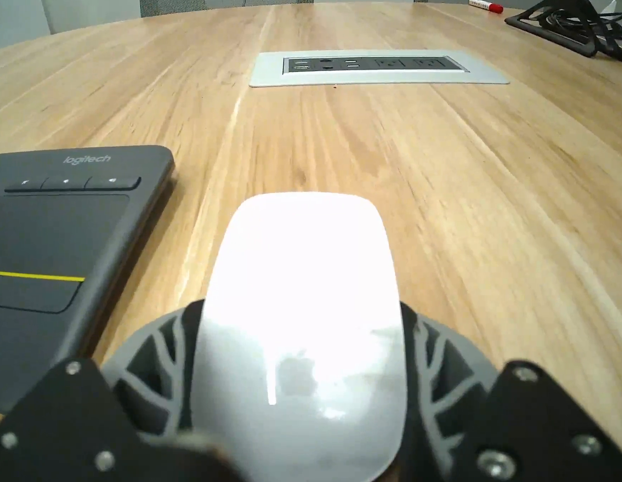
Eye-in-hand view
> Point [273, 34]: less than 90 cm from camera?
yes
> The glossy white mouse @ [299, 243] is how far from the camera, in centimeters?
12.5 cm
> I'd like the distance from the camera to point [23, 340]. Measure in centimeters.
9.9 cm
> Estimate the camera's range to point [454, 250]. Measure in centimeters.
14.5 cm
> Compute the norm of the vector from point [440, 308] to the glossy white mouse @ [299, 243]. Measure in centimeters.
5.6 cm
